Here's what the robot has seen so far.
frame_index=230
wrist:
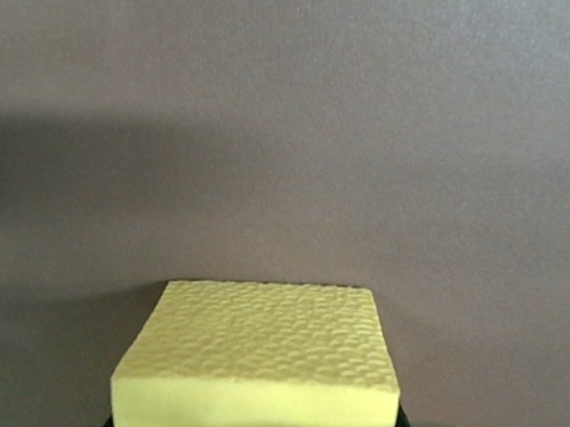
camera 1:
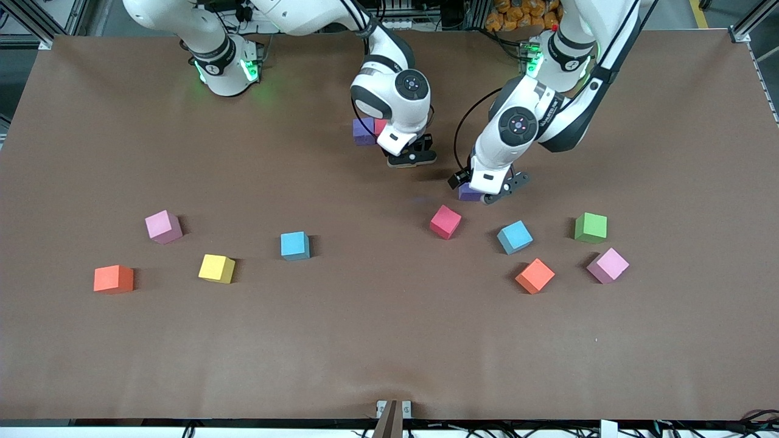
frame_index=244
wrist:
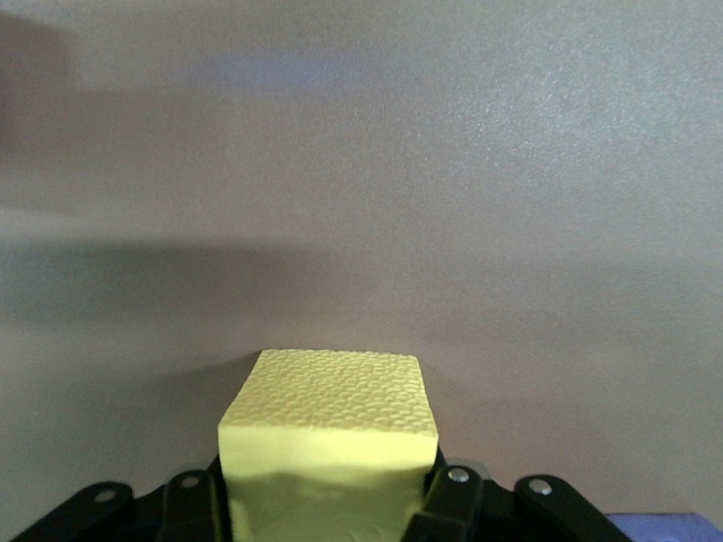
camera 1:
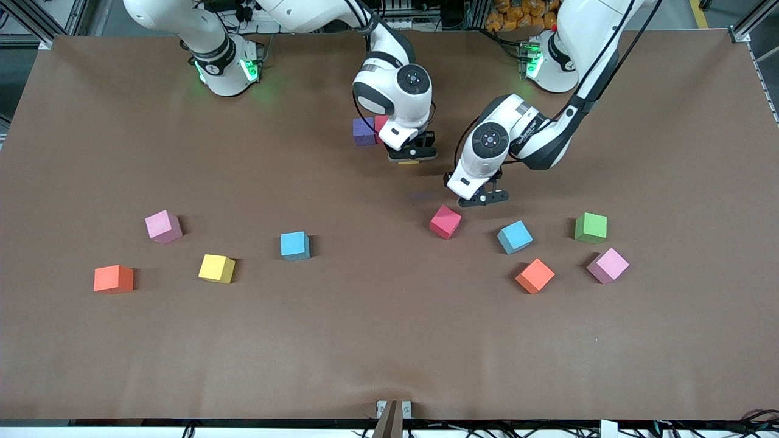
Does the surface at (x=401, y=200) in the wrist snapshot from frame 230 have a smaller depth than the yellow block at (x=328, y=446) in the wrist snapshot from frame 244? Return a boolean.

False

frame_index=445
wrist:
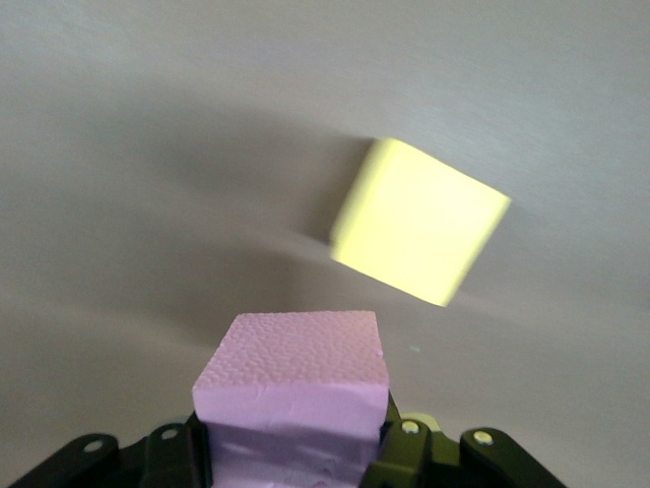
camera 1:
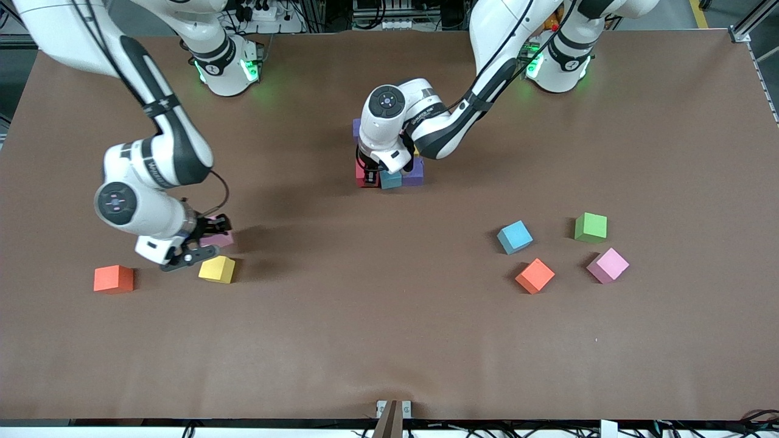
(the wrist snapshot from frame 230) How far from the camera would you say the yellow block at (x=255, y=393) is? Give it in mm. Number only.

115

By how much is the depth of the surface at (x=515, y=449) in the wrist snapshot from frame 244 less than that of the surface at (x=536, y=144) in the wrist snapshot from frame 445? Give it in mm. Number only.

45

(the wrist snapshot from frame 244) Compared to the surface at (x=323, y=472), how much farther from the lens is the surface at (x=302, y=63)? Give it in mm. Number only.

39

